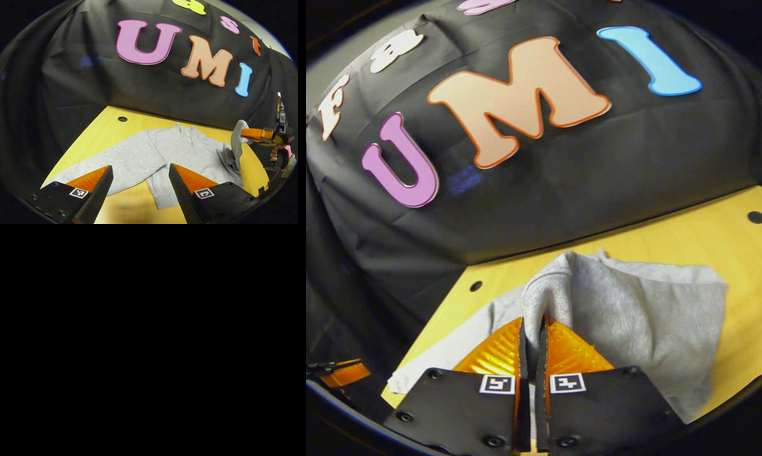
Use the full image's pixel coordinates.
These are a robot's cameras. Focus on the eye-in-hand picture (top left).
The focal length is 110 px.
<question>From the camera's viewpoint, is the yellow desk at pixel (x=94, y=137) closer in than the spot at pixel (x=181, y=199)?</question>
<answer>No</answer>
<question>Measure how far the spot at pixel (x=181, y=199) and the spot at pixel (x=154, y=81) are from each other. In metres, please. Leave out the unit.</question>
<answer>0.578</answer>
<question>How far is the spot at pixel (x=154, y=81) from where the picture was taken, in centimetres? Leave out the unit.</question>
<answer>57.9</answer>
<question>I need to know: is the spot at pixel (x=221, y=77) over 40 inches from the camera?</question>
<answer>No</answer>
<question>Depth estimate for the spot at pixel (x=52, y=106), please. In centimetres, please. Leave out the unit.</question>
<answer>49.6</answer>
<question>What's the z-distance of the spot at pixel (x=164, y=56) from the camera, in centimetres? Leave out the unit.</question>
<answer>49.6</answer>
